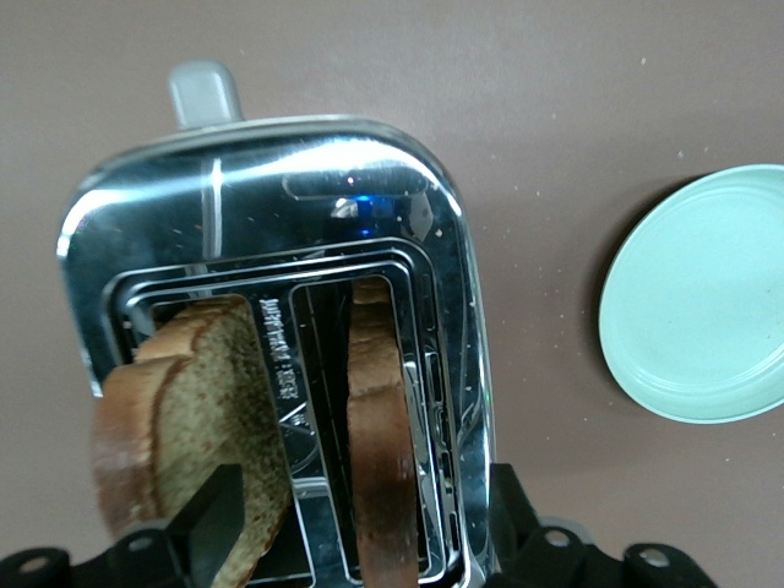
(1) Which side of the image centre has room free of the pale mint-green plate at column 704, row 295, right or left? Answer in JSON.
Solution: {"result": "left"}
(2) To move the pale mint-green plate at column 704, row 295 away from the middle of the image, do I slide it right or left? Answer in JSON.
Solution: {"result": "right"}
